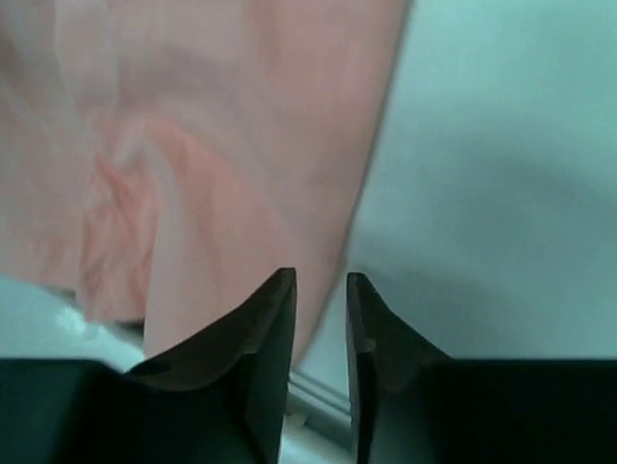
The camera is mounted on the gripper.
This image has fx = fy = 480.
**Of the two, the spot at pixel (465, 336) and the spot at pixel (421, 377), which is closest to the camera? Reply in plain English.**
Depth-wise, of the spot at pixel (465, 336) and the spot at pixel (421, 377), the nearer is the spot at pixel (421, 377).

**How much distance lies between the spot at pixel (0, 183) and the spot at pixel (612, 161), point to point? In centimetres, please. Reply in plain English.**
Between the spot at pixel (0, 183) and the spot at pixel (612, 161), the distance is 29.2 cm.

**Depth of the spot at pixel (612, 161) from the viewer? In centimetres, please. Reply in plain English.**
Seen from the camera, the spot at pixel (612, 161) lies at a depth of 13.7 cm.

**What is the distance between the spot at pixel (502, 210) and the spot at pixel (11, 97), measured point to point? In centimetres, please. Reply in plain English.**
The straight-line distance between the spot at pixel (502, 210) and the spot at pixel (11, 97) is 23.8 cm.

**I want to know how far the spot at pixel (203, 92) is from the camera. In centimetres, please. Reply in plain English.**
The depth of the spot at pixel (203, 92) is 19.2 cm.

**How far is the spot at pixel (502, 210) from where the picture was taken? In centimetres, please. Reply in plain English.**
The spot at pixel (502, 210) sits 15.7 cm from the camera.

